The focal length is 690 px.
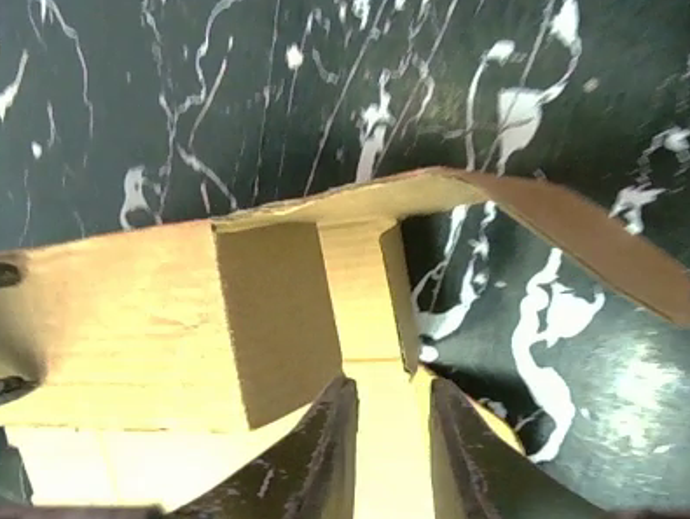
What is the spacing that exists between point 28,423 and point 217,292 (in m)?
0.08

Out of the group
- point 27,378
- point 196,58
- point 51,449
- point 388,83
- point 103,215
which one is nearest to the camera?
point 27,378

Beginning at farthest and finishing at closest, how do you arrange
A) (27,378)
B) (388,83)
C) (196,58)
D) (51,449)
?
(51,449) → (196,58) → (388,83) → (27,378)

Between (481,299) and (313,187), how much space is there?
71 millimetres

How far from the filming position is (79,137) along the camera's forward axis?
29.4 centimetres

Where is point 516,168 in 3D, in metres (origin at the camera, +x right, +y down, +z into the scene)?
(0.052, -0.028, 0.208)

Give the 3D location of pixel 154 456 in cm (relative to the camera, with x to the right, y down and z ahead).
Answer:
(-8.7, 9.1, 31.5)

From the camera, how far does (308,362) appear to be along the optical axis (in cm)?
17.4

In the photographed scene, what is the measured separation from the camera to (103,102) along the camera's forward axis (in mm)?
283

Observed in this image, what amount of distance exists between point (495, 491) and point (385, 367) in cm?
15.4

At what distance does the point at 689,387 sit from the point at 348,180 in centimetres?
12.8

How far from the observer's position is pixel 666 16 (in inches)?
7.08

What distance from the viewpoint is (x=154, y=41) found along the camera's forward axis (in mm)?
265

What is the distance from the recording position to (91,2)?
276 millimetres

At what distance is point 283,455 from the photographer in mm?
98

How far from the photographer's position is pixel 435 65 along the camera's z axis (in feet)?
0.70

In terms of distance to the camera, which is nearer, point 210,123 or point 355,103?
point 355,103

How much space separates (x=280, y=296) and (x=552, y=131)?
3.75 inches

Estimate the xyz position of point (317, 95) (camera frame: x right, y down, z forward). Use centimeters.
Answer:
(-0.9, -5.5, 23.6)

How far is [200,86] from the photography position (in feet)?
0.85

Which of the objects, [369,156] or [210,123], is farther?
[210,123]

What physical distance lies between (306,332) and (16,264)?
81mm

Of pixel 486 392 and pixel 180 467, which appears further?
pixel 180 467
